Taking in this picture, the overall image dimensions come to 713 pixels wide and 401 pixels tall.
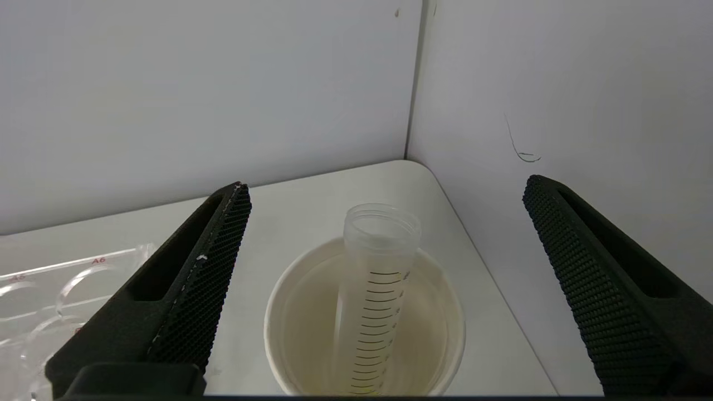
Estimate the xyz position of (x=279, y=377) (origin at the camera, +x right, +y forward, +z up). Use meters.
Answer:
(-0.028, 0.127, -0.061)

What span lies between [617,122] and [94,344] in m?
0.17

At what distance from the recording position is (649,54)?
0.12 metres

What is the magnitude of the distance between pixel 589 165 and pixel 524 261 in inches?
3.06

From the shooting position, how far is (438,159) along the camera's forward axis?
297 millimetres

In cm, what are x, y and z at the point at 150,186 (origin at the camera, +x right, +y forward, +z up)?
(-17.1, 29.7, 1.6)

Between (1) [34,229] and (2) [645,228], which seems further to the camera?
(1) [34,229]

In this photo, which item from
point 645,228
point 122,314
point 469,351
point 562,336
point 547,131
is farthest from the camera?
point 469,351

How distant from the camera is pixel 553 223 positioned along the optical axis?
106 mm

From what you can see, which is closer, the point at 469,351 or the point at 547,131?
the point at 547,131

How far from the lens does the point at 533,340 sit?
0.22 meters

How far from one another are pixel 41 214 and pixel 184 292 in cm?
29.8

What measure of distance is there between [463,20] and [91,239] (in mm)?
308

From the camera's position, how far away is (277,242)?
275 mm

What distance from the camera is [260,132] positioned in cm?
29.0

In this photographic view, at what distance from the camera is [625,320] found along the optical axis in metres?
0.08

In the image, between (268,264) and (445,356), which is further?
(268,264)

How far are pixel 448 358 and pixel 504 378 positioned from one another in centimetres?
10.6

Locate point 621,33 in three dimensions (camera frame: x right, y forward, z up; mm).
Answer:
(91, 125, 60)

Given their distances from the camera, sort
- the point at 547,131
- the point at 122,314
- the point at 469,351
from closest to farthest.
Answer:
the point at 122,314 → the point at 547,131 → the point at 469,351

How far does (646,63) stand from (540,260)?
0.11 meters

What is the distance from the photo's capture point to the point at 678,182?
0.12 meters

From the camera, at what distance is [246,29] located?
230mm
